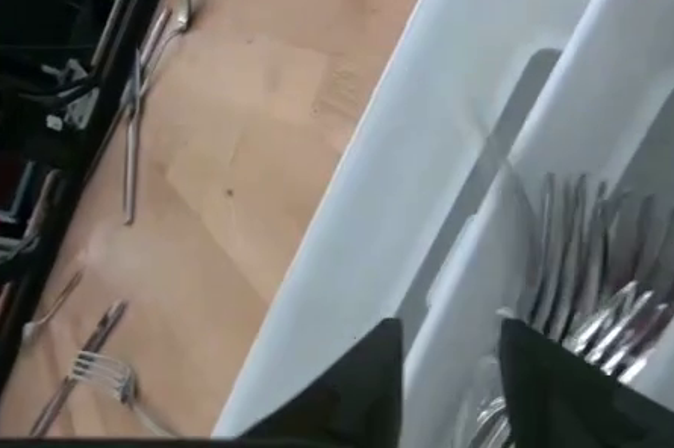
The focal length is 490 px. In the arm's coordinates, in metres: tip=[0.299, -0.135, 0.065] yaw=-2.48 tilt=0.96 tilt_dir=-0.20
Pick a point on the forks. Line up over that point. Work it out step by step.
Forks: at (602, 265)
Where the gripper would land: (568, 354)
Offset right in the image ~ 0.013 m
Offset up in the image ~ 0.025 m
Image right, in the arm's axes = (cos(yaw), sin(yaw)) = (cos(-2.48), sin(-2.48)) = (-0.789, -0.614)
Image up, in the arm's axes = (-sin(yaw), cos(yaw)) = (0.614, -0.789)
Move = offset right * image right + offset up * image up = 0.013 * (-0.789, -0.614) + 0.025 * (0.614, -0.789) = (0.005, -0.028) m
Goal = tip + move = (0.299, -0.135) + (0.005, -0.028) = (0.304, -0.163) m
Distance to move = sqrt(0.005**2 + (-0.028)**2) = 0.028 m
Lined up before moving (within 0.02 m)? 0.028 >= 0.02, so no
